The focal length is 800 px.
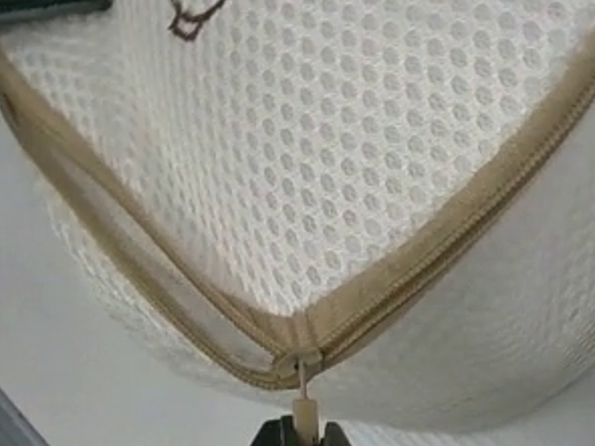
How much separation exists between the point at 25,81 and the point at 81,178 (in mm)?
36

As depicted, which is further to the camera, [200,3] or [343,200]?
[200,3]

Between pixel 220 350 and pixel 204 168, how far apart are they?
4.1 cm

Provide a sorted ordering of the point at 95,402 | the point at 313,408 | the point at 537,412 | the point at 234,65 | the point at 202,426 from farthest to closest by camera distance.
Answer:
the point at 95,402, the point at 202,426, the point at 537,412, the point at 234,65, the point at 313,408

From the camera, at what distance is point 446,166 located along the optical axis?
5.77 inches

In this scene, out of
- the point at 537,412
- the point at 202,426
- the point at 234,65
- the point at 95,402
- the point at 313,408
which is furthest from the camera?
the point at 95,402

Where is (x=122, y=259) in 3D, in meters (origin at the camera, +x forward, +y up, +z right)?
(0.171, -0.008, -0.037)

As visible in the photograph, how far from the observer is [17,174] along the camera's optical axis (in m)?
0.429

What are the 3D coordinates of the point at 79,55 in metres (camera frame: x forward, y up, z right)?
(0.201, 0.040, -0.053)

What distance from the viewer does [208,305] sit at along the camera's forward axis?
0.521 feet

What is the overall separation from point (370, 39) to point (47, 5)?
0.281 ft

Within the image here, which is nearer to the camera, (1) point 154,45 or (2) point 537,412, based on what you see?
(1) point 154,45

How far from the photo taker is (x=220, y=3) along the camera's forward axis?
17.7 centimetres

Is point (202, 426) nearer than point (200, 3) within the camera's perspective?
No

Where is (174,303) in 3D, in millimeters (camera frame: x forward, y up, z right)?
(162, -17, -25)

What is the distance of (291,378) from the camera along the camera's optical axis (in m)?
0.145

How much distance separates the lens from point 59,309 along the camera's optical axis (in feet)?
1.284

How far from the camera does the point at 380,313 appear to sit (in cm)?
14.6

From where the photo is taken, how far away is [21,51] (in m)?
0.206

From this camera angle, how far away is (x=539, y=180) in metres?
0.151

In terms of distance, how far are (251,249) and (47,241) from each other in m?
0.272

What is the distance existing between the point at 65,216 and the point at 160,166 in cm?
2.7

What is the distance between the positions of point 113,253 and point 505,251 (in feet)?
0.270
